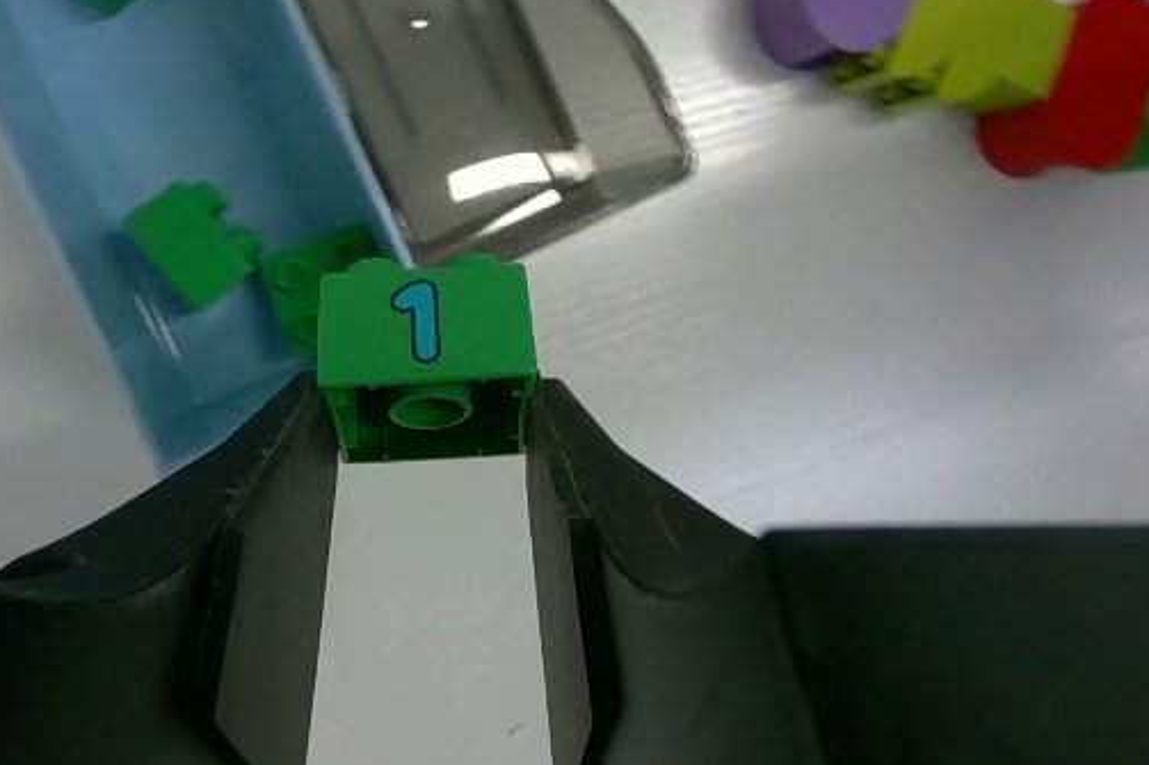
1. How wide does the hand have to open to take the green brick located at x=414, y=393?
3.2 cm
2. From the green brick located at x=414, y=393, how far is the light blue container located at x=202, y=85?
17.2 cm
